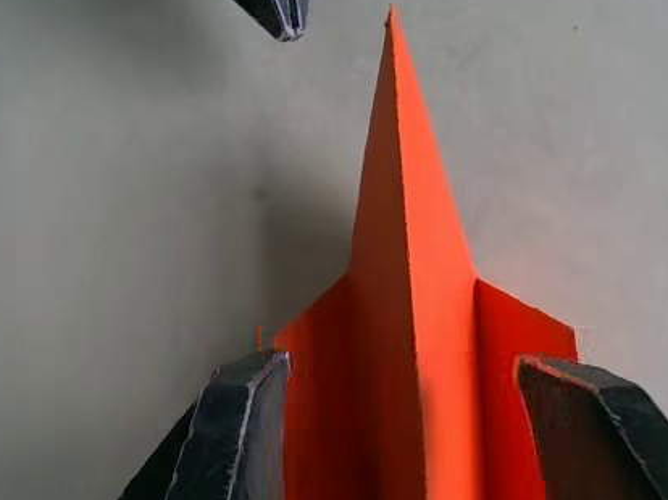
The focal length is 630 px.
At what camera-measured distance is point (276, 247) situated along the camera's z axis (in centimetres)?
16.9

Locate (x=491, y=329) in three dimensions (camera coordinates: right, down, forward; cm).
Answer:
(3.4, 1.7, 13.4)

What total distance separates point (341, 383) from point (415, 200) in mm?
41

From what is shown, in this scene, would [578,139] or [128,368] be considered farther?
[578,139]

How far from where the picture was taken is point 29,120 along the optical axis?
182mm

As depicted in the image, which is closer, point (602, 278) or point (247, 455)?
point (247, 455)

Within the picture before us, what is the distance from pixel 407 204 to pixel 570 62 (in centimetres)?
11.0

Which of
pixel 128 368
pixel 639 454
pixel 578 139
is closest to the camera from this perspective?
pixel 639 454

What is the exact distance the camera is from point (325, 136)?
0.598 ft

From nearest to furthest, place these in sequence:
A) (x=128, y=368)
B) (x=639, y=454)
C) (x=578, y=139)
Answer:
(x=639, y=454), (x=128, y=368), (x=578, y=139)

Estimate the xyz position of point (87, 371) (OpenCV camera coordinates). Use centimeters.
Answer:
(-6.0, 3.0, 15.4)

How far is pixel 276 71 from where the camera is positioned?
0.627ft

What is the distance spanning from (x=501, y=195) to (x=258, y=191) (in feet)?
0.217

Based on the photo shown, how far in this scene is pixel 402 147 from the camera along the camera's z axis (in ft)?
0.375

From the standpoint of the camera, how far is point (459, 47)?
0.635 feet

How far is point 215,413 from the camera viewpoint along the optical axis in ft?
0.239

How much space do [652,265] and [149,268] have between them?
0.133 m

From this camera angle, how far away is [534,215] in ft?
0.558

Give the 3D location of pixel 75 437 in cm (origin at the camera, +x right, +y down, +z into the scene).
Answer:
(-6.1, 4.4, 14.8)

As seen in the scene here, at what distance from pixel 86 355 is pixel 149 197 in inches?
1.78

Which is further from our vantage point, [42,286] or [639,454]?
[42,286]

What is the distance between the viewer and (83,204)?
0.173 meters

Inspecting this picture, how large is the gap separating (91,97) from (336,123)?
70 millimetres
